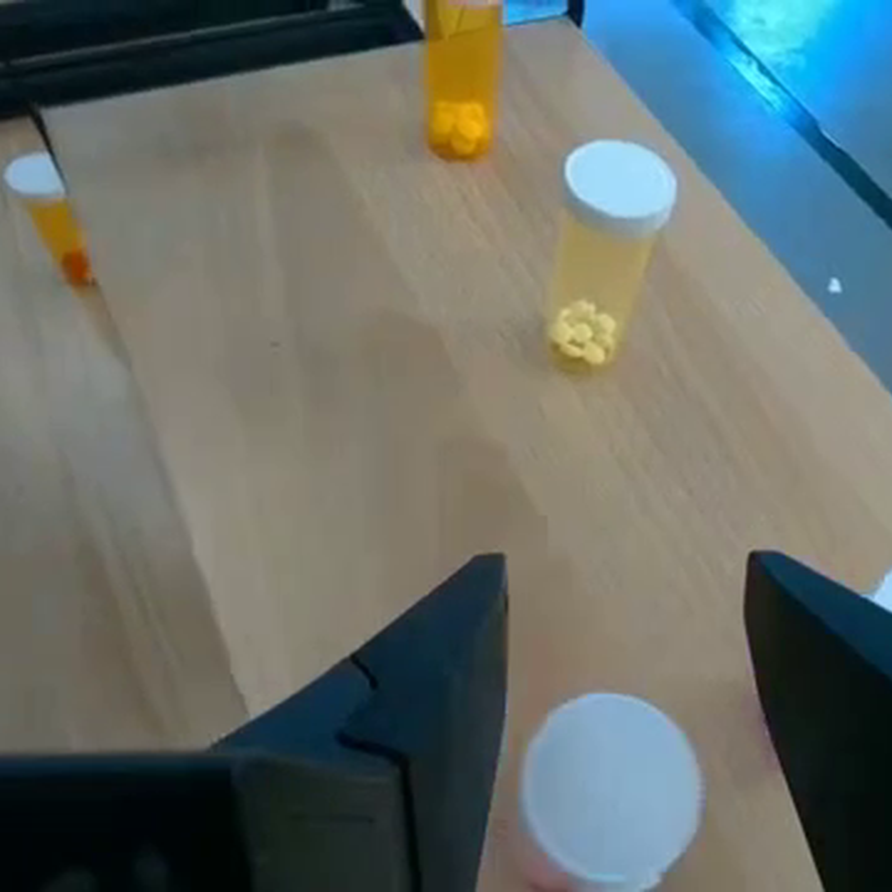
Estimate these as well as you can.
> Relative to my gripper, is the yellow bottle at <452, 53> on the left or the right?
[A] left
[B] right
A
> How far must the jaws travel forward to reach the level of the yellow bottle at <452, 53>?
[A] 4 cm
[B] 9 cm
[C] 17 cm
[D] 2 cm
C
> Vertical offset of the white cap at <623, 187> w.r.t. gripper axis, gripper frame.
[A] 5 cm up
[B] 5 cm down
A
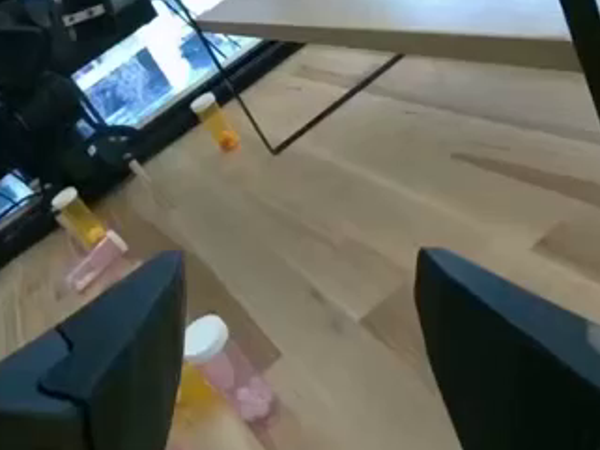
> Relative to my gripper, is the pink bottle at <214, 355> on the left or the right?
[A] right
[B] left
B
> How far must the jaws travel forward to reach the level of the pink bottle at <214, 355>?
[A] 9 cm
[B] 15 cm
B
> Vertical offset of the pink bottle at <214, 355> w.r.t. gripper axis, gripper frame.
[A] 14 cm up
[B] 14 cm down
B
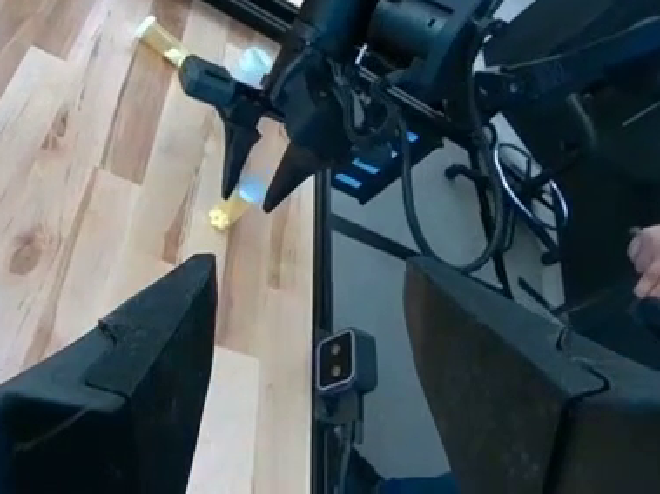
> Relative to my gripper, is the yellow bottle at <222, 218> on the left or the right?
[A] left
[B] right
A
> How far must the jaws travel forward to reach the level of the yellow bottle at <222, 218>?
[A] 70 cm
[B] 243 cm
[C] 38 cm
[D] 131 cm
C
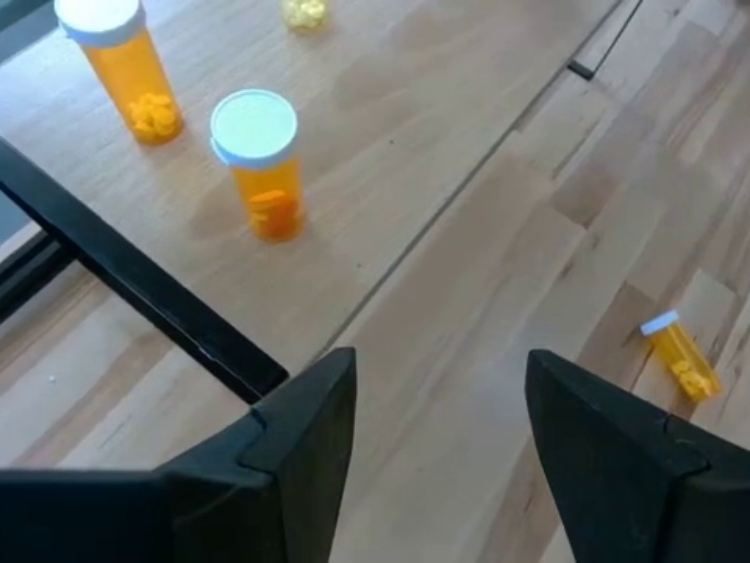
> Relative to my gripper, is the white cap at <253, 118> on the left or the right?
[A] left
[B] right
A
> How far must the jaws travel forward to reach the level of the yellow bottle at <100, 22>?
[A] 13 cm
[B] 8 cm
B
